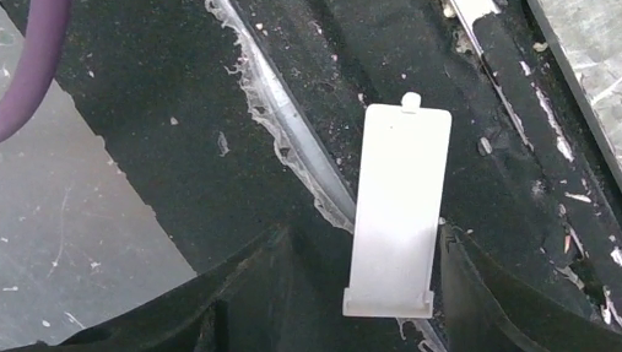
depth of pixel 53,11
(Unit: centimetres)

11.4 centimetres

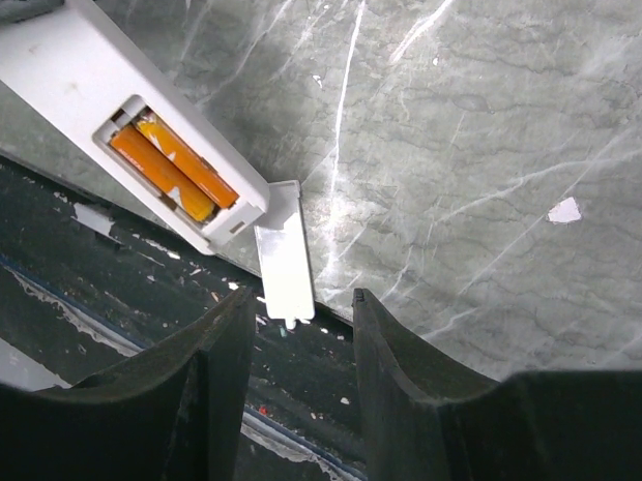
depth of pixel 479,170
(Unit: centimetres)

16.1 centimetres

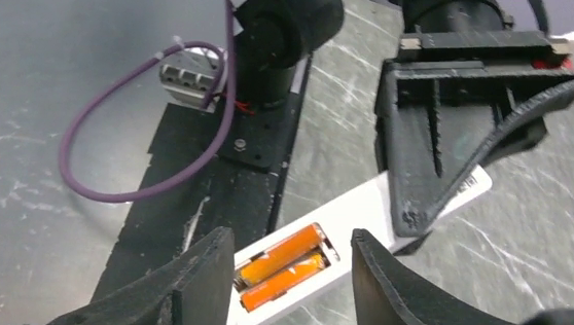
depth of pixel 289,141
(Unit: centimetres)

47.2 centimetres

